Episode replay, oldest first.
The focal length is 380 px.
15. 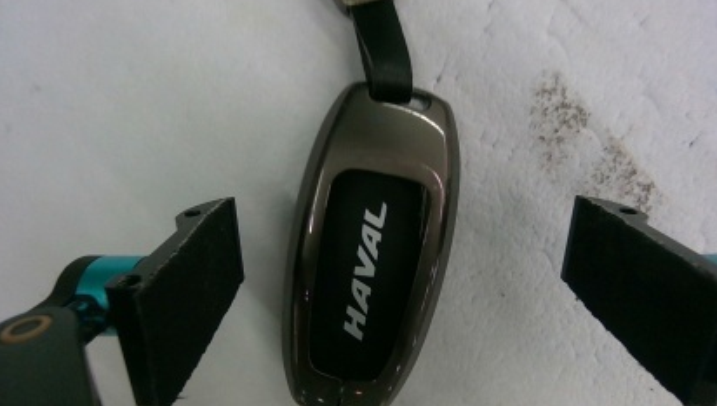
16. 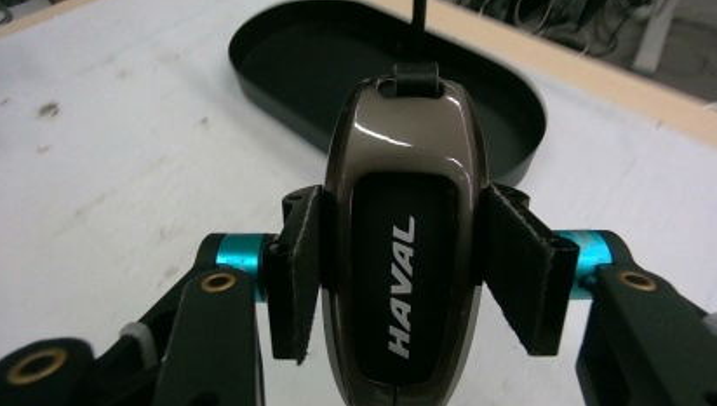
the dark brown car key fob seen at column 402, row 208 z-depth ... 9.0 centimeters
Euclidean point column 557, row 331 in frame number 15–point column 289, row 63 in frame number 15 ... 11.5 centimeters
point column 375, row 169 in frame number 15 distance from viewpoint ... 9.5 centimeters
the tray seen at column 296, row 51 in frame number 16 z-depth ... 38.2 centimeters
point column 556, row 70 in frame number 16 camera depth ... 36.9 centimeters
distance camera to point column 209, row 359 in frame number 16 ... 5.3 centimeters
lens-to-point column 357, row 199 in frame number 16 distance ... 9.1 centimeters
